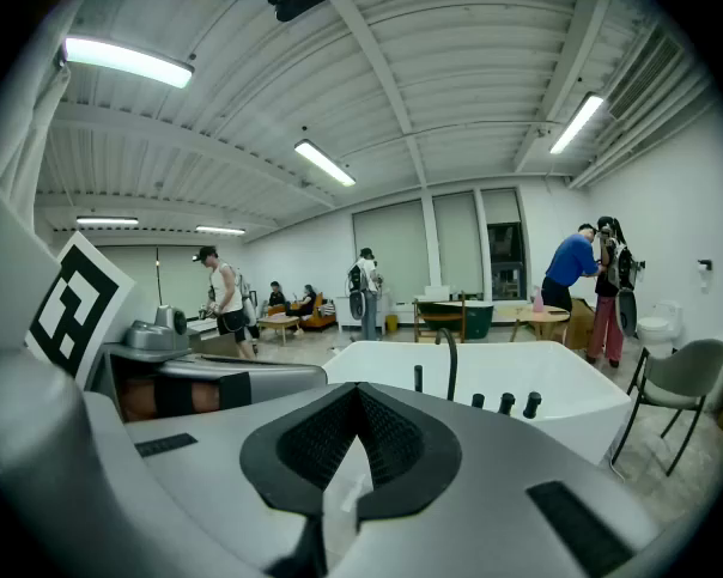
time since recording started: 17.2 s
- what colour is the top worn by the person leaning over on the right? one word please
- blue
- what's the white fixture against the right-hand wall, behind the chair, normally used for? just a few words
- going to the bathroom
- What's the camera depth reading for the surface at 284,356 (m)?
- 2.57 meters
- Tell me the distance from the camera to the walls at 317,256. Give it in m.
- 4.18 meters
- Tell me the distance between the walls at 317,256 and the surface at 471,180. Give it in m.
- 3.63 meters
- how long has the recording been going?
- it's been going for 17.2 seconds.
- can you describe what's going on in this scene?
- it's a big indoor room with a ribbed white ceiling and strip lights, seen over a grey gripper in the foreground. several people are around the room, some standing and wearing backpacks, and a couple are sitting at the back. there's also a white tub with a dark faucet, some tables and chairs, and a toilet by the wall.
